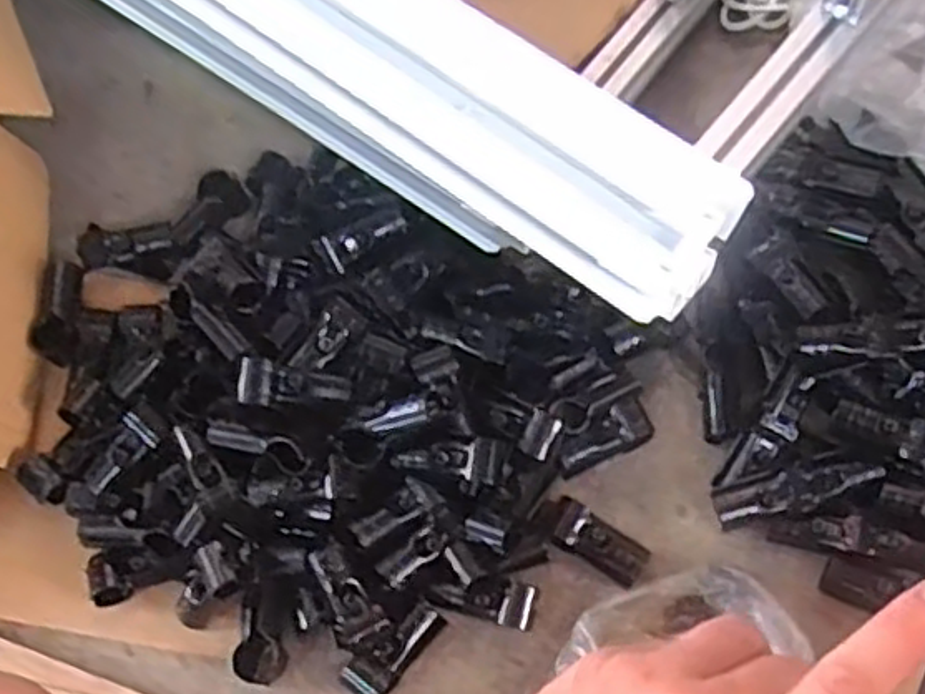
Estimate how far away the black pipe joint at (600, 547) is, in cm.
73.2
